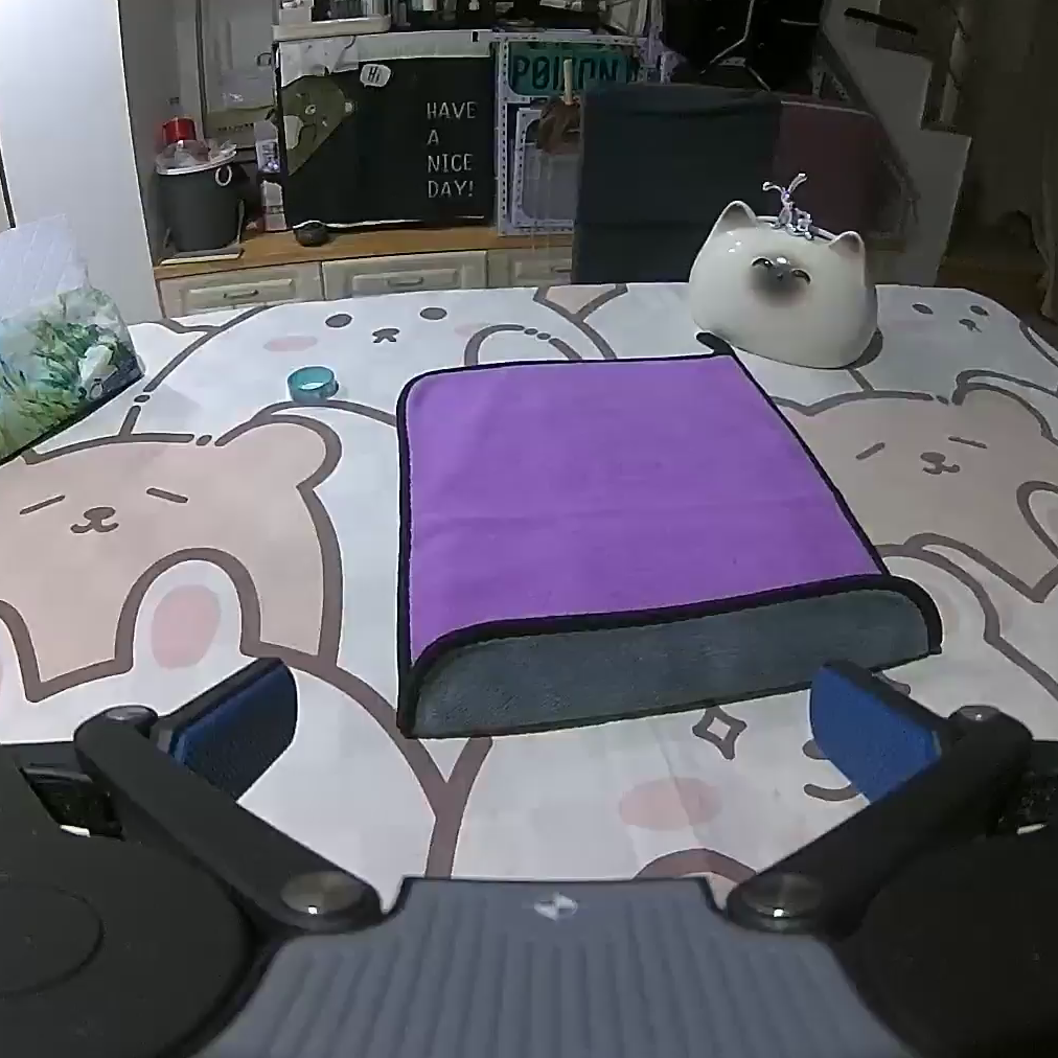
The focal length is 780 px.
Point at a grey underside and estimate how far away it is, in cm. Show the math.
Location: (552, 676)
Opposite edges: (663, 623), (675, 710)
Size in the image = √((675 − 663)² + (710 − 623)²) = 88 px
True size ≈ 4.5 cm
Distance from the camera = focal length × true size ÷ size in the image = 780 × 4.5 ÷ 88 = 39.9 cm
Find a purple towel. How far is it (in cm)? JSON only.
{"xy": [645, 492], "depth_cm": 51.3}
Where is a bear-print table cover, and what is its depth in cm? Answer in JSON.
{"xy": [209, 521], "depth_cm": 47.6}
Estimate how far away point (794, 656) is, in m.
0.390
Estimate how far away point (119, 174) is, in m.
1.820
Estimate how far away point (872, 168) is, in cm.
203.0
